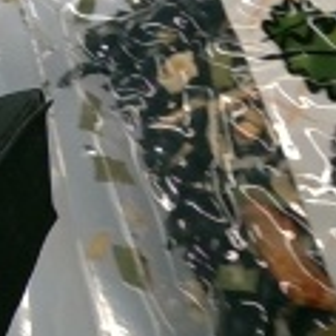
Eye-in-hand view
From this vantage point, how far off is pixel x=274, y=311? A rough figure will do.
0.13 m
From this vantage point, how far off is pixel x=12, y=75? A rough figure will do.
0.24 m
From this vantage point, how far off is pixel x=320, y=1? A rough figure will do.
0.16 m
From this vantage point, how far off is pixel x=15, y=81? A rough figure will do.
0.24 m
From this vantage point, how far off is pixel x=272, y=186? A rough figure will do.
0.14 m
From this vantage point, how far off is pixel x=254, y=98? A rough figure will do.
0.15 m
